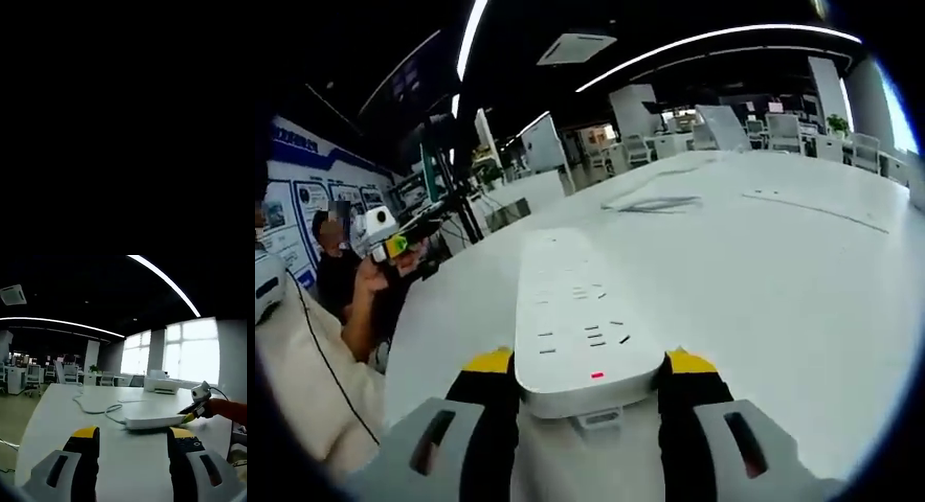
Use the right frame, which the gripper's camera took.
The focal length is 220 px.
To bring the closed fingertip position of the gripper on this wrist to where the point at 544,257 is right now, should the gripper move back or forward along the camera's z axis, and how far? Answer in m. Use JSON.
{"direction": "forward", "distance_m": 0.079}

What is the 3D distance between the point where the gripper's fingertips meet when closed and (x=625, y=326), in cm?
3.0

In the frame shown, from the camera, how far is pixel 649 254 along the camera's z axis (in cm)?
23.5

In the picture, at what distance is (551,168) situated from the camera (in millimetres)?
2491

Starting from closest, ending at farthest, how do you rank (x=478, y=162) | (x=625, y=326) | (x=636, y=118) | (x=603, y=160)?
(x=625, y=326)
(x=478, y=162)
(x=603, y=160)
(x=636, y=118)

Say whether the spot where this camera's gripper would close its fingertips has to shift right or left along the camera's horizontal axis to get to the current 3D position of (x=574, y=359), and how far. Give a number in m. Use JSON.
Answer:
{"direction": "left", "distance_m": 0.018}

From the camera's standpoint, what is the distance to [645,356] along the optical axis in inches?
3.38

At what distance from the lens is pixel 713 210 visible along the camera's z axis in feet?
0.943

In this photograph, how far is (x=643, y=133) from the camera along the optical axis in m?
5.777

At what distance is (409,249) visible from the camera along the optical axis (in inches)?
12.38

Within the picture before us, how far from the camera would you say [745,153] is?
636 mm

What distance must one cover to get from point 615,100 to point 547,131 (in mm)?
5074

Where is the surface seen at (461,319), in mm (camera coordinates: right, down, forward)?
(-152, 77, 223)

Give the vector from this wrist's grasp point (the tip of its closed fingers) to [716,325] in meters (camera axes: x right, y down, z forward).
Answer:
(0.075, -0.006, 0.000)

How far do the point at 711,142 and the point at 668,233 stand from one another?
331.6 centimetres

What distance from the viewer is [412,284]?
15.58 inches

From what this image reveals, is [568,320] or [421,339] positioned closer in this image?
[568,320]

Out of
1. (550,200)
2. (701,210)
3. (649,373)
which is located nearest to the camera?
(649,373)

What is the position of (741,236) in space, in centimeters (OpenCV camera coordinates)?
(17.3, -2.0, 20.8)

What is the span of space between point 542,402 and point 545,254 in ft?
0.497

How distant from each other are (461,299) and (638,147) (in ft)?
12.742

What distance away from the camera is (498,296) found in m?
0.246

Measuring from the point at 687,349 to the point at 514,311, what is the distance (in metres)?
0.165

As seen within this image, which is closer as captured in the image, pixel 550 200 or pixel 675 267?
pixel 675 267

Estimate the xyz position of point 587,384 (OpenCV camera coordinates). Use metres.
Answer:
(-0.001, 0.051, 0.076)

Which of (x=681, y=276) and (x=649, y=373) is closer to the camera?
(x=649, y=373)

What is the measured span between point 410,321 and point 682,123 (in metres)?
6.531
